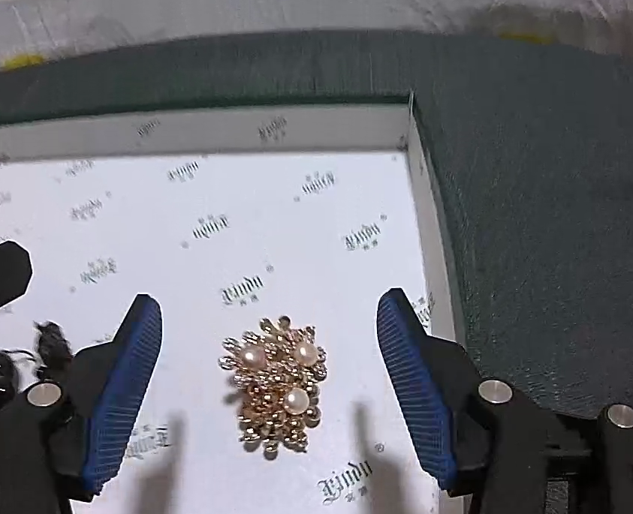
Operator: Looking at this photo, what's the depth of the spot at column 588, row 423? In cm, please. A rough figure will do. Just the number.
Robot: 8
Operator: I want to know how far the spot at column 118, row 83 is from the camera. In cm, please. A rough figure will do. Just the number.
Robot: 35
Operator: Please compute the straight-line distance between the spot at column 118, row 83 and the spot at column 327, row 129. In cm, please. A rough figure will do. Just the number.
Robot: 22
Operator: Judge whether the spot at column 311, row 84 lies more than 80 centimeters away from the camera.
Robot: no
